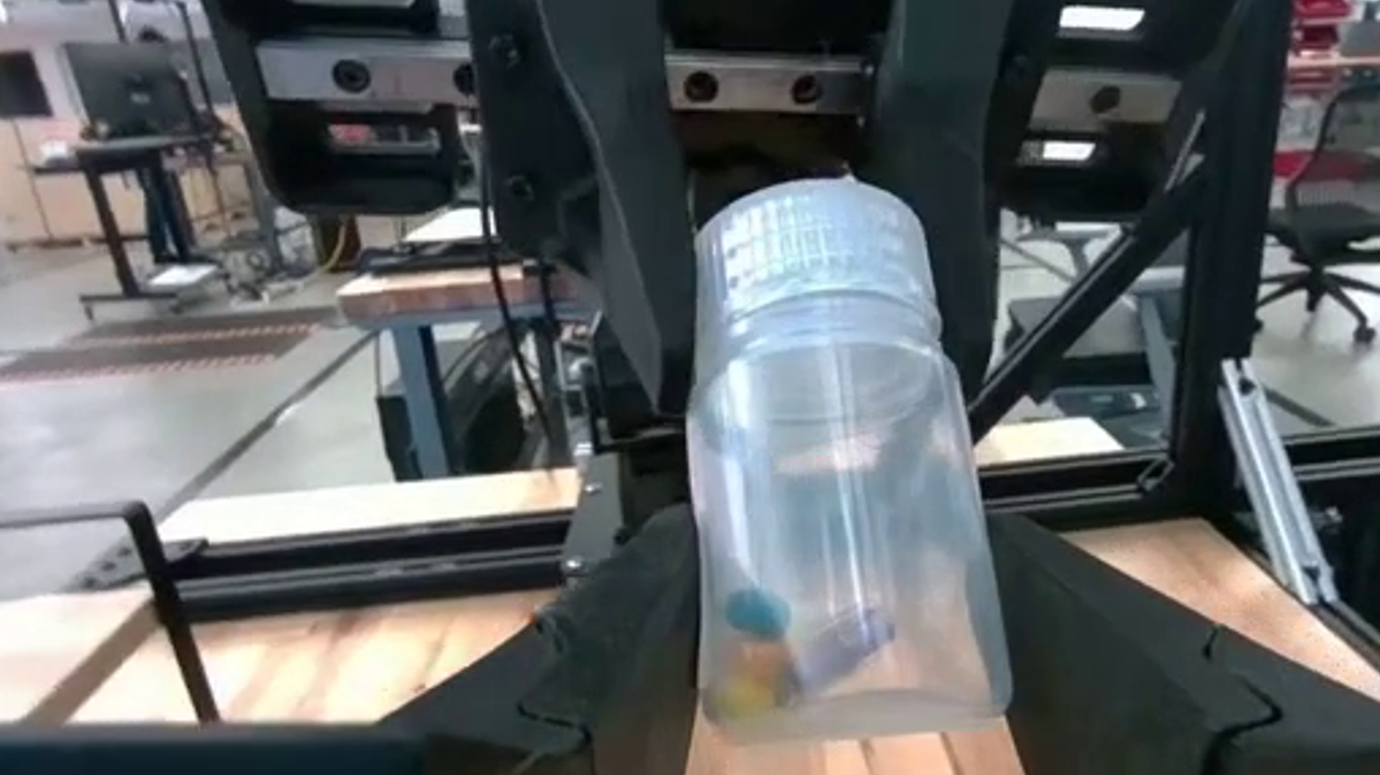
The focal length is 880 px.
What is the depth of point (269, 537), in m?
0.606
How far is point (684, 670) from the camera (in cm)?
9.0
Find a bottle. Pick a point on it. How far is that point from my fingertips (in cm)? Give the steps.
Where the fingertips would meet: pixel (859, 556), depth ~ 11.0 cm
Bottle: pixel (855, 643), depth ~ 9.2 cm
Forward = object depth - fingertip depth = 9.2 - 11.0 = -1.8 cm
Right of the fingertips ~ -0.2 cm
Down from the fingertips ~ 0.6 cm
Straight-line distance = sqrt(forward**2 + right**2 + down**2) = sqrt((-1.8)**2 + (-0.2)**2 + 0.6**2) = 1.9 cm
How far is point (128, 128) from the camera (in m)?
4.754
